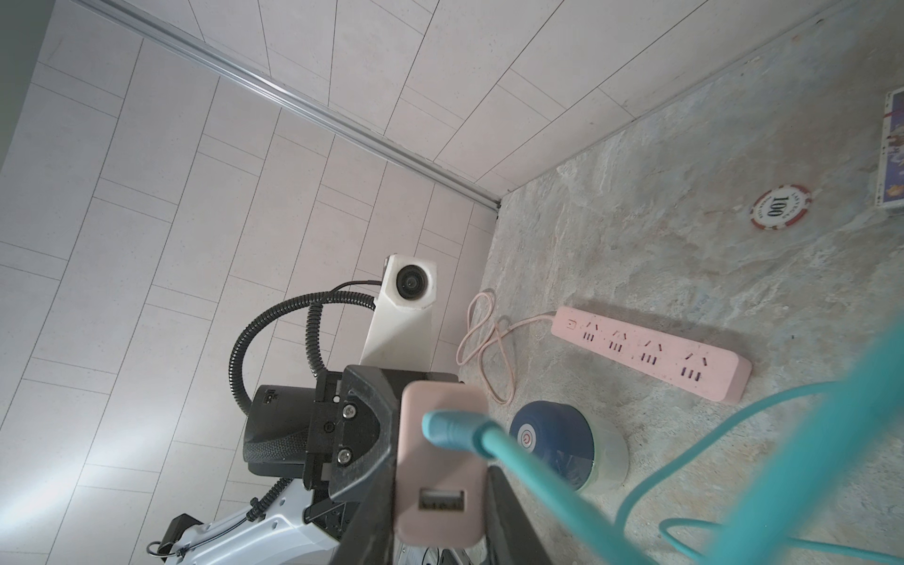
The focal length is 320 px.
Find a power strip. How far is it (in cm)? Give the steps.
Position in the image: (651, 351)
Endpoints: (552, 319), (746, 384)
Size in pixels = sqrt((746 - 552)^2 + (384 - 319)^2) = 205 px
Real size ≈ 23.7 cm
Distance from the camera = focal length * real size / size in pixels = 320 * 23.7 / 205 = 37.0 cm
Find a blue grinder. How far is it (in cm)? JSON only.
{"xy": [537, 439], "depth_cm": 33.7}
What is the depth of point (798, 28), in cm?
32.6
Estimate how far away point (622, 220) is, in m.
0.459
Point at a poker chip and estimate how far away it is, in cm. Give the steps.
Position in the image: (779, 206)
Endpoints: (773, 189), (788, 226)
Size in pixels = sqrt((788 - 773)^2 + (226 - 189)^2) = 40 px
Real size ≈ 3.8 cm
Distance from the camera = focal length * real size / size in pixels = 320 * 3.8 / 40 = 30.4 cm
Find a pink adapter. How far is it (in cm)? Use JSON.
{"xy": [434, 465], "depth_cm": 8.5}
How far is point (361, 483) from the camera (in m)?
0.164
